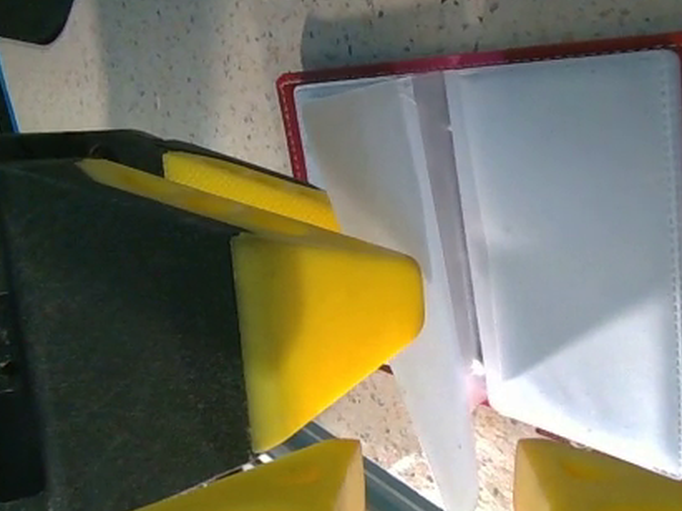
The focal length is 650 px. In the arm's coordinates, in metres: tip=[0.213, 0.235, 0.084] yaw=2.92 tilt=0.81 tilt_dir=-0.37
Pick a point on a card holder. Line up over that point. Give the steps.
Card holder: at (576, 241)
Spot straight below the gripper: (667, 318)
Offset right in the image ≈ -0.023 m
Offset up in the image ≈ 0.011 m
Image right, in the arm's axes = (cos(yaw), sin(yaw)) = (cos(2.92), sin(2.92)) = (-0.976, 0.220)
Image up, in the arm's axes = (-sin(yaw), cos(yaw)) = (-0.220, -0.976)
Move = offset right * image right + offset up * image up = -0.023 * (-0.976, 0.220) + 0.011 * (-0.220, -0.976) = (0.020, -0.016) m
Goal = tip + move = (0.213, 0.235) + (0.020, -0.016) = (0.233, 0.219) m
Length of the move = sqrt(0.020^2 + (-0.016)^2) = 0.026 m
Lined up already (within 0.02 m)? 0.026 >= 0.02, so no
